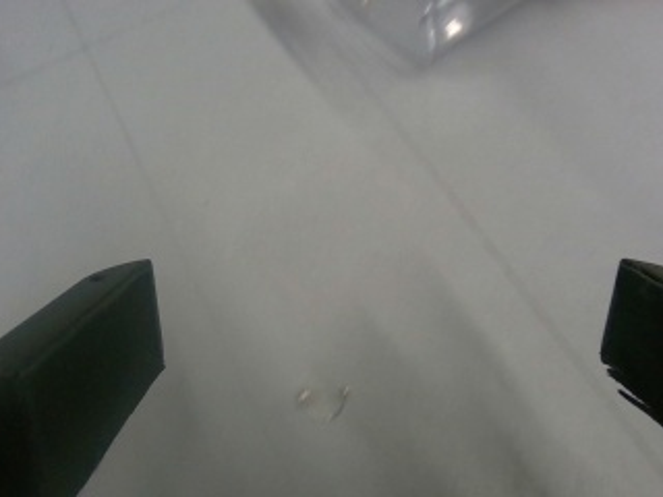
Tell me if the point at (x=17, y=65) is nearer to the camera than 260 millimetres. Yes.
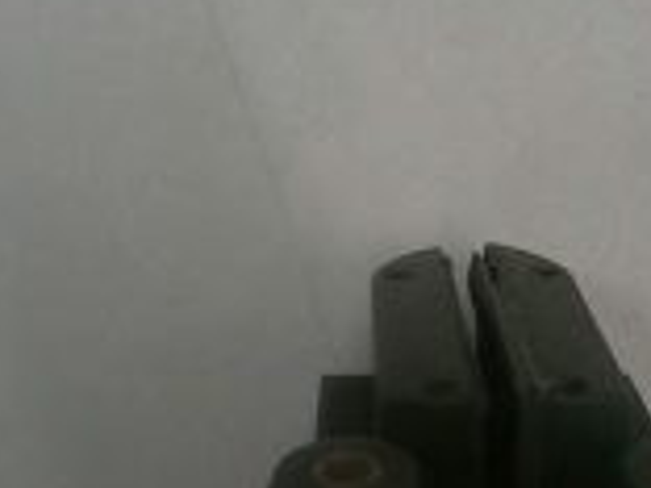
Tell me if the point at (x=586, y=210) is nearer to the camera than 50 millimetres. No.
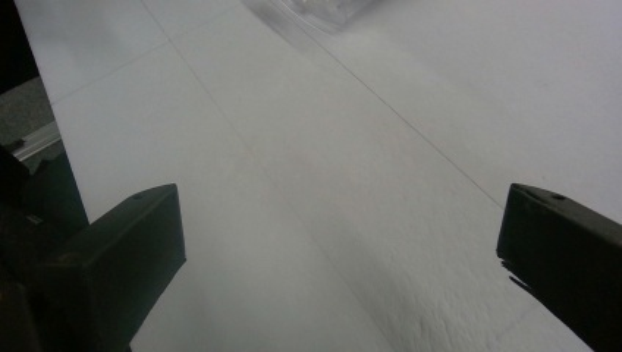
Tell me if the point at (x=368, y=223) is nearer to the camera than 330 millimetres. Yes.
